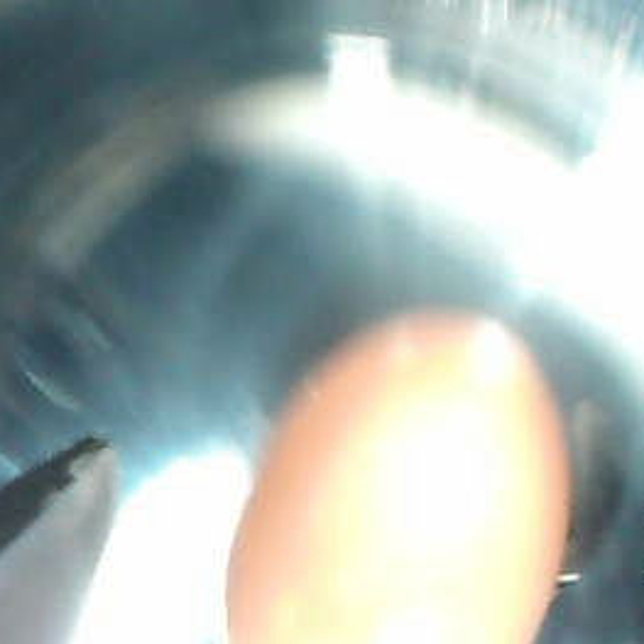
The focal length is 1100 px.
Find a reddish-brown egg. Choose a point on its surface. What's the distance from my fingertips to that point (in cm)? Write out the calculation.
Where the fingertips would meet: pixel (405, 464), depth ≈ 13.4 cm
Reddish-brown egg: pixel (395, 537), depth ≈ 16.3 cm
Forward = object depth - fingertip depth = 16.3 - 13.4 = 2.9 cm
Right of the fingertips ≈ -0.2 cm
Down from the fingertips ≈ 1.6 cm
Straight-line distance = √(forward² + right² + down²) = √(2.9² + (-0.2)² + 1.6²) = 3.3 cm
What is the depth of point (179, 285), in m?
0.194
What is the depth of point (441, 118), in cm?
19.1
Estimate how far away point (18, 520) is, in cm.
10.6
